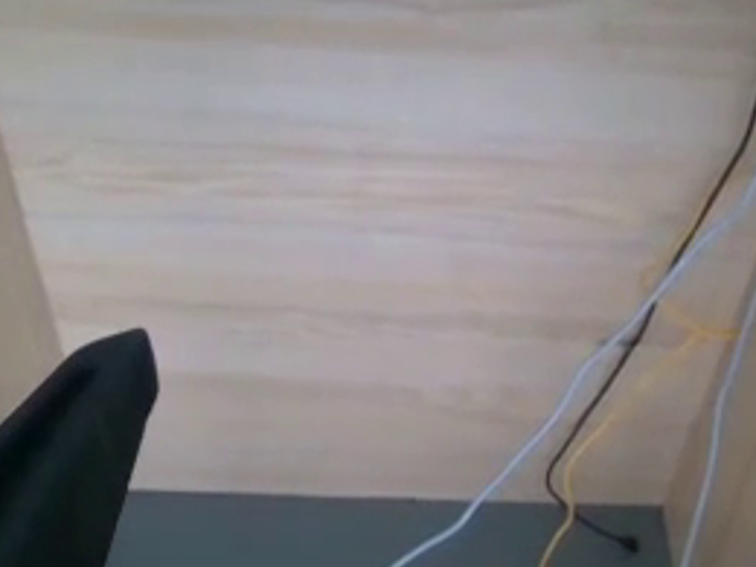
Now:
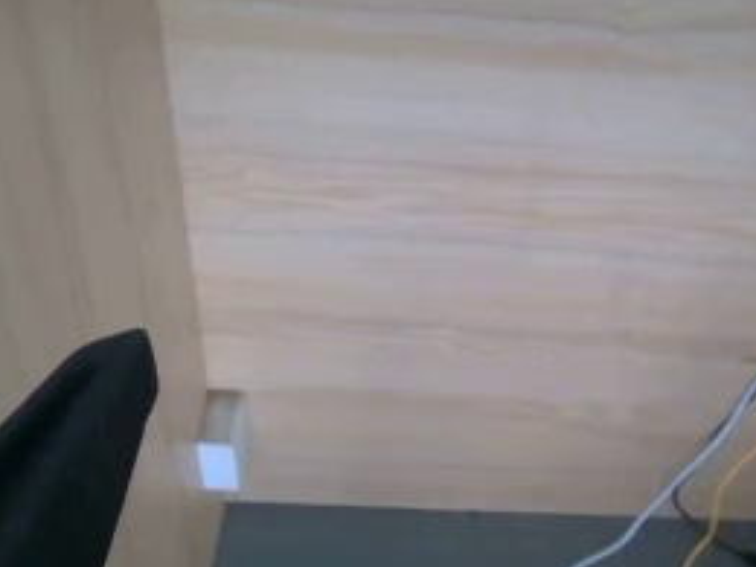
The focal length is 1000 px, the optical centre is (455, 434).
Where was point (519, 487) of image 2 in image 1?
[394, 472]
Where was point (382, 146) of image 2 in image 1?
[201, 129]
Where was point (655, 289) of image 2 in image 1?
[498, 271]
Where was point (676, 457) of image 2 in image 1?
[547, 443]
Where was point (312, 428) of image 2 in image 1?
[178, 413]
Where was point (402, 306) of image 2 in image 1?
[248, 290]
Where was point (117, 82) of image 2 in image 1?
out of view
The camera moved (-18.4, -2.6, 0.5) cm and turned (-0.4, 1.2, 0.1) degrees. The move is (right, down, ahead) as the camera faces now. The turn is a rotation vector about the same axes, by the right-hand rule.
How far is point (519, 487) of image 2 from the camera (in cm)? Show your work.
In image 1: (394, 472)
Lens distortion: small
With the camera's turn undone = (394, 472) rotated by (0.4, -1.2, -0.1) degrees = (373, 465)
Shift in x = 373 − 519 = -146 px
Pixels from centre = 373 − 455 = -82 px
Depth = (focal length × move right − pixels from centre × move ahead) ÷ shift = (1000 × (-18.4) − (-82) × 0.5) ÷ (-146) = (-18400 − (-41)) ÷ (-146) = -18359 ÷ (-146) = 125.7 cm
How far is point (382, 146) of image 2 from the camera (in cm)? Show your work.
In image 1: (201, 129)
Lens distortion: small
With the camera's turn undone = (201, 129) rotated by (0.4, -1.2, -0.1) degrees = (177, 120)
Shift in x = 177 − 382 = -205 px
Pixels from centre = 177 − 455 = -278 px
Depth = (focal length × move right − pixels from centre × move ahead) ÷ shift = (1000 × (-18.4) − (-278) × 0.5) ÷ (-205) = (-18400 − (-139)) ÷ (-205) = -18261 ÷ (-205) = 89.1 cm
